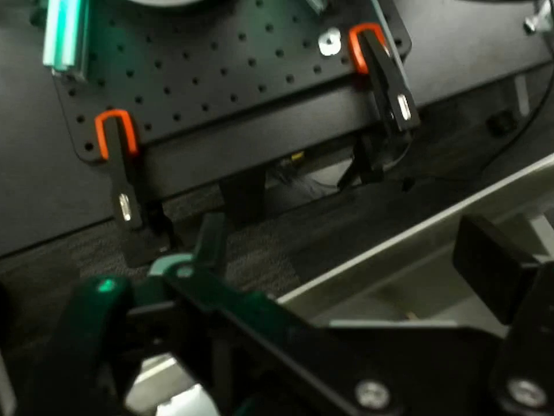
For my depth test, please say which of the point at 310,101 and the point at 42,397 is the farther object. point at 310,101
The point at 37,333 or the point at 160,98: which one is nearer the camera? point at 160,98
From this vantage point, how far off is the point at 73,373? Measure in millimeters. 78
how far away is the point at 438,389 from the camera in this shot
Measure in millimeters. 79
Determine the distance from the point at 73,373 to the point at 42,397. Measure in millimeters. 6
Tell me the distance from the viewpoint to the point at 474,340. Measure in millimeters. 93
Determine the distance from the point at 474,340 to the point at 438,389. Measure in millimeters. 19
